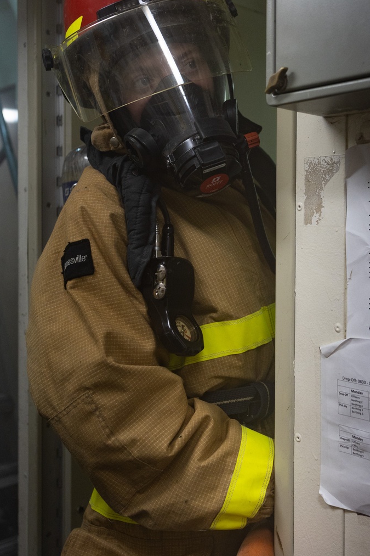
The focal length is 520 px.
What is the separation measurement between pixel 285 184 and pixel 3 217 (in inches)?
74.0

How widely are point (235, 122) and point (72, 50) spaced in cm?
40

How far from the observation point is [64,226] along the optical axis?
1.13 metres

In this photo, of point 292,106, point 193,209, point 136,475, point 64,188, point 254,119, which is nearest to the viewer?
point 292,106

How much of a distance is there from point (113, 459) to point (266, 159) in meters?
0.87

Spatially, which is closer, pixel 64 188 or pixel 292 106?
pixel 292 106

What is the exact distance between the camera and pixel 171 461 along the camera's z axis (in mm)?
980

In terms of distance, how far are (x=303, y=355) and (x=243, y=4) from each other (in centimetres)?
180

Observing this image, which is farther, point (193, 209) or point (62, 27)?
point (62, 27)

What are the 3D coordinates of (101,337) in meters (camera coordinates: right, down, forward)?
(-0.15, 0.11, 0.98)

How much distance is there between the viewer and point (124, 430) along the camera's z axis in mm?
968

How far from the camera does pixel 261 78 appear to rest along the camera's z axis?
2.30 meters

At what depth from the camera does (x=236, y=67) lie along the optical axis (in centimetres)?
124

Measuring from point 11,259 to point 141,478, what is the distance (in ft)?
5.89

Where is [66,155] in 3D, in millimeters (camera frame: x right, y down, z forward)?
(-386, -402, 1743)

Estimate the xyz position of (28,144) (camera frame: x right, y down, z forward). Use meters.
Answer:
(-0.50, -0.43, 1.72)

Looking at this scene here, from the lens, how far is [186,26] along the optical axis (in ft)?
3.73

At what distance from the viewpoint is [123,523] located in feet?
3.75

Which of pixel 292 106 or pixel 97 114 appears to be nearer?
pixel 292 106

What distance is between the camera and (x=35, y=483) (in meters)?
1.71

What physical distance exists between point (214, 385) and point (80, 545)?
470 mm

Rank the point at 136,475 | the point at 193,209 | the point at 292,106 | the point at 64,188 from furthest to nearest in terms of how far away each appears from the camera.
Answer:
the point at 64,188, the point at 193,209, the point at 136,475, the point at 292,106

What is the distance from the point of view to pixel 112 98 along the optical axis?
116 cm
